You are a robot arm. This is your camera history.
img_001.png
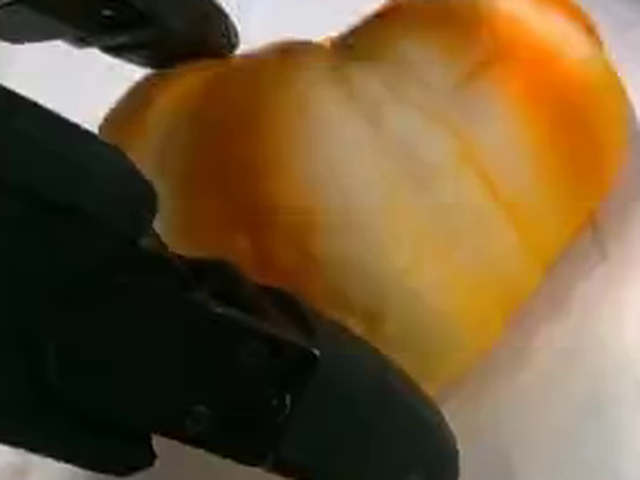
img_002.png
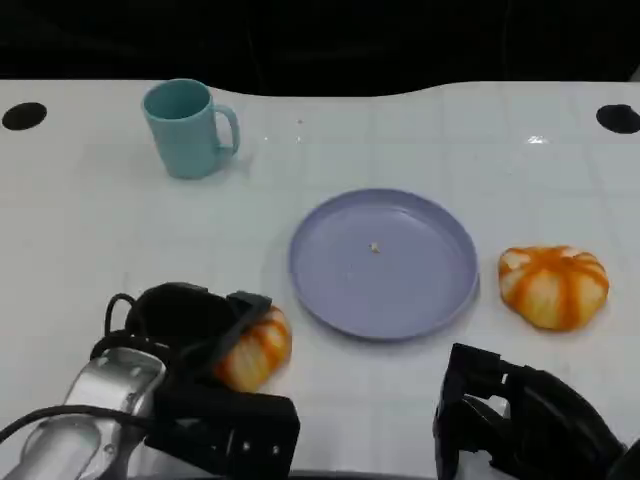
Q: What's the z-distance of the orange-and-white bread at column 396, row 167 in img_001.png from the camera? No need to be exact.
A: approximately 0.13 meters
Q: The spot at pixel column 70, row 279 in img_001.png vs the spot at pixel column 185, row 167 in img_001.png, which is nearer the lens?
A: the spot at pixel column 70, row 279 in img_001.png
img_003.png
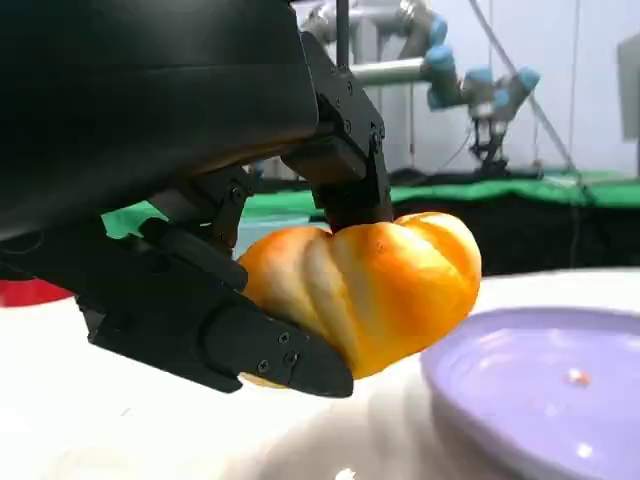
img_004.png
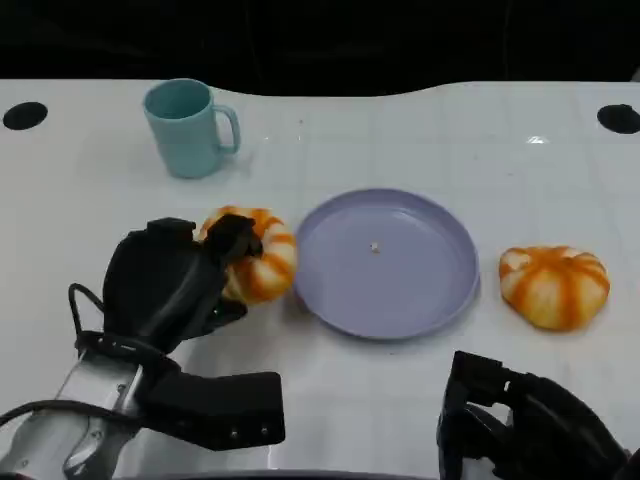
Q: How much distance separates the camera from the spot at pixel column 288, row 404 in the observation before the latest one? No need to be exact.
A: approximately 0.24 meters
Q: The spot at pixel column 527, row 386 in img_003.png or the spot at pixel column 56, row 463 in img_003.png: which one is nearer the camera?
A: the spot at pixel column 56, row 463 in img_003.png
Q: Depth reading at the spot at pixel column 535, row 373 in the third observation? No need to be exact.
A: approximately 0.25 meters
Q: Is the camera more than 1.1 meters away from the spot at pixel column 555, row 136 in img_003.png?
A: yes
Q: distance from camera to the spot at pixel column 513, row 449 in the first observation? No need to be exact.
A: approximately 0.14 meters
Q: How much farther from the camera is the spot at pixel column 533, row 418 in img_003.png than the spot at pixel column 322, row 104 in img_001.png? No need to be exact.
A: 0.08 meters
